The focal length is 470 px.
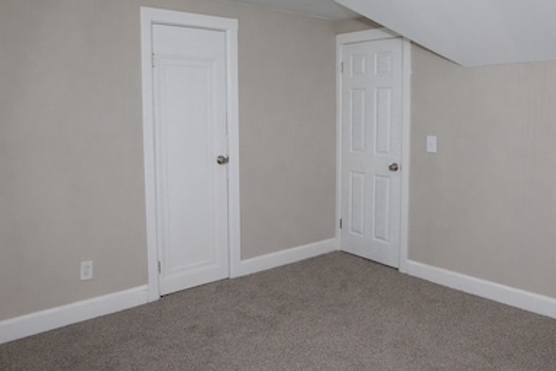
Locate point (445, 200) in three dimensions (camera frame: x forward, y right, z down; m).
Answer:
(3.75, 1.36, 0.12)

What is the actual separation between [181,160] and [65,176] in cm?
84

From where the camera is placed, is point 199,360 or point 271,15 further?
point 271,15

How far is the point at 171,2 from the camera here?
11.3ft

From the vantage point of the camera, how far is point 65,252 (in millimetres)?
3271

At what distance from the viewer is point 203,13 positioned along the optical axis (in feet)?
11.8

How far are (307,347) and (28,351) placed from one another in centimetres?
165

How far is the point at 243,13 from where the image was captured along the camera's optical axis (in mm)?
3825

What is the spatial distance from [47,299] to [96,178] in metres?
0.82

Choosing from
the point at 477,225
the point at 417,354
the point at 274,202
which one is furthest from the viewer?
the point at 274,202

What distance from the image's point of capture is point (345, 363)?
8.99 feet

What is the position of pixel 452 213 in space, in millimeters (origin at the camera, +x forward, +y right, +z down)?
(3718, 1408, 221)

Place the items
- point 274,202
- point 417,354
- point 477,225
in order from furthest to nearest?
point 274,202, point 477,225, point 417,354

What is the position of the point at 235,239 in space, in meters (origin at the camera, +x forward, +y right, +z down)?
(4.06, -0.35, 0.44)

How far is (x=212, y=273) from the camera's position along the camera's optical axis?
400 centimetres

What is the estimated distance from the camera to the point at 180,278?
383cm

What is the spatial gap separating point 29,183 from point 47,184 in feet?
0.33

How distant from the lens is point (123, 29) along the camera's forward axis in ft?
10.7

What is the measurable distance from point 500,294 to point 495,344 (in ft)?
2.26

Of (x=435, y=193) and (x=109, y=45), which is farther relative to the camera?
(x=435, y=193)

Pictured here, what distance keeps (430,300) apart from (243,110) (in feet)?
6.91

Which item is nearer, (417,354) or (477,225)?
(417,354)

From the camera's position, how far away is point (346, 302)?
3546mm
